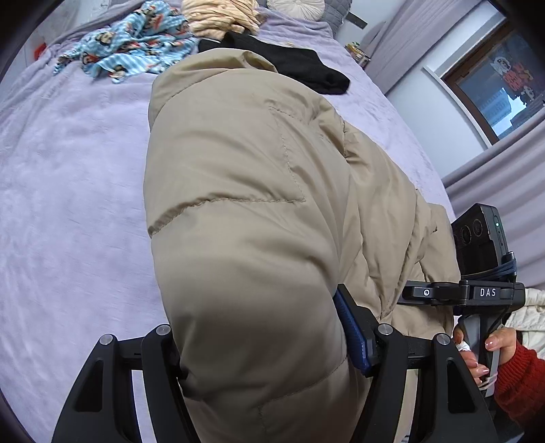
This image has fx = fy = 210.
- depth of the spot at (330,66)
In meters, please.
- Somewhere near 0.712 meters.
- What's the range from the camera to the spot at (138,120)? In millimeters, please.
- Roughly 263 millimeters.
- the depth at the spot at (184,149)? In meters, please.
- I'd say 0.093 meters.
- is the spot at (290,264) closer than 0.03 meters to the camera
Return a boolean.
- false
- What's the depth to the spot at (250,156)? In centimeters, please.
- Looks like 9.0 centimeters.
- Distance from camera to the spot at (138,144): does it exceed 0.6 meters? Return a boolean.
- false
